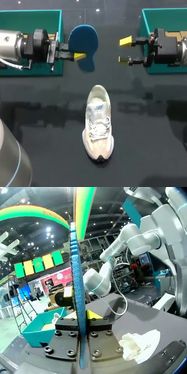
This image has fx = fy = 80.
Input: the depth at the insole seen at x=78, y=284, in cm? Round it. Return JSON.
Output: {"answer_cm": 7}
Input: Are the camera and the point at x=110, y=229 separated by more than 300 cm? Return JSON.
Output: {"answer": true}
Input: Which of the two, the point at x=55, y=260 or the point at x=76, y=212, is further from the camera? Return JSON.
Output: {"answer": "point at x=55, y=260"}
Input: What's the range from the camera to the point at x=145, y=334, in cm? Round it. Return JSON.
Output: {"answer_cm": 23}
Input: Measure the insole seen at x=78, y=284 to the point at x=110, y=229, straight line. Give it in cm. Round it. Return JSON.
Output: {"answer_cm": 721}
Input: Camera distance of the point at x=106, y=224, in cm? Round it. Return JSON.
Output: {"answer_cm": 513}
Input: what depth is the point at x=107, y=233 at
Give it in cm. Round it. Return JSON.
Output: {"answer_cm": 589}
Input: Estimate the camera's range to the point at x=117, y=297. Give it in cm. Round it. Return JSON.
Output: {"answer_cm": 91}
